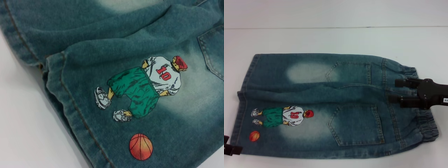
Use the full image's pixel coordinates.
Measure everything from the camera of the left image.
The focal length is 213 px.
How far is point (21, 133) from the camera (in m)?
0.184
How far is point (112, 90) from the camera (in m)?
0.237
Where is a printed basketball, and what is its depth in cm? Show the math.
Position in the image: (140, 147)
Opposite edges: (131, 138), (149, 156)
Span in pixels = √((149 - 131)² + (156 - 138)²) = 25 px
Real span ≈ 2.6 cm
Depth = focal length × real span / span in pixels = 213 × 2.6 / 25 = 22.2 cm
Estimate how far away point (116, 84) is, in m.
0.242
